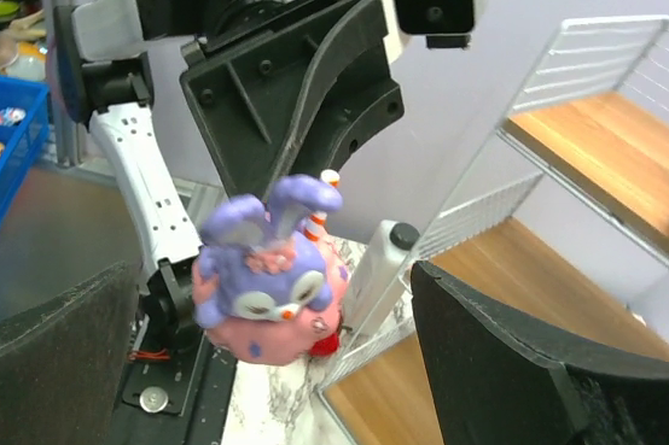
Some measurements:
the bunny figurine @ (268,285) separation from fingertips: 12 mm
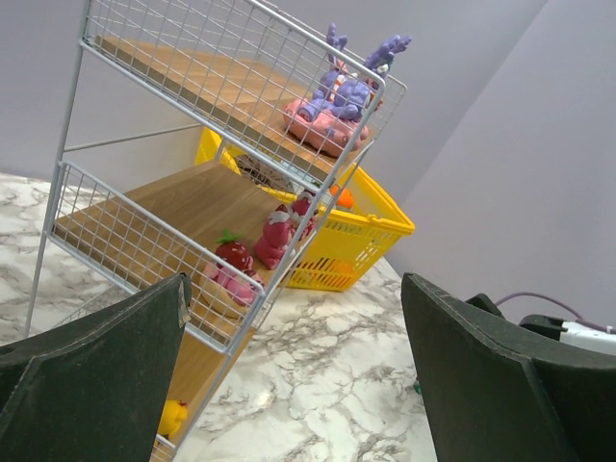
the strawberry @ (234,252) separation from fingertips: 196 mm
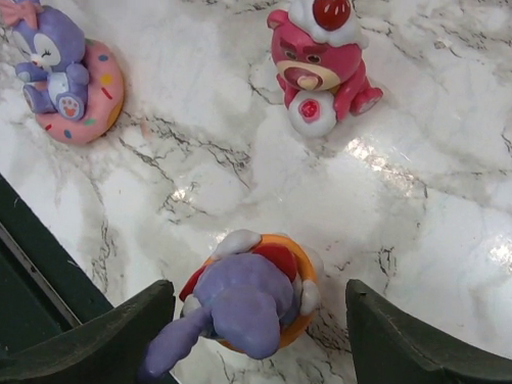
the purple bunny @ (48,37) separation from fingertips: 170 mm
